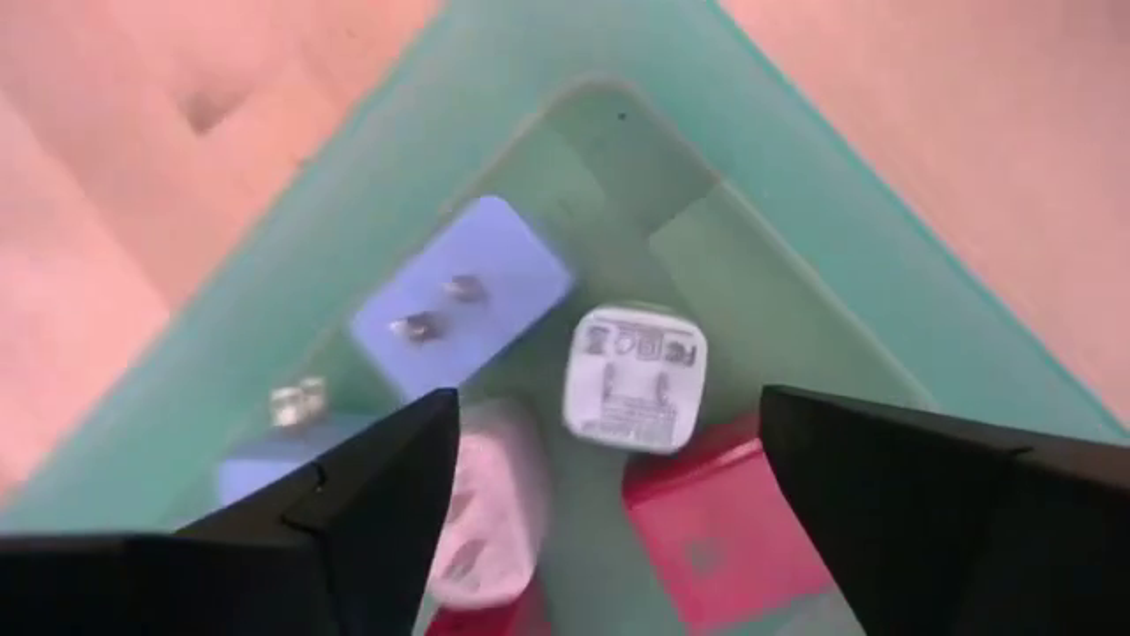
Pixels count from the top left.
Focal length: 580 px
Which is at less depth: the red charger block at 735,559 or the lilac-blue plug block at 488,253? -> The lilac-blue plug block.
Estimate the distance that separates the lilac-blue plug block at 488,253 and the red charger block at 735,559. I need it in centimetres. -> 10.2cm.
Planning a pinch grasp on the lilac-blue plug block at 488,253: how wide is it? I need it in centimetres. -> 2.7cm.
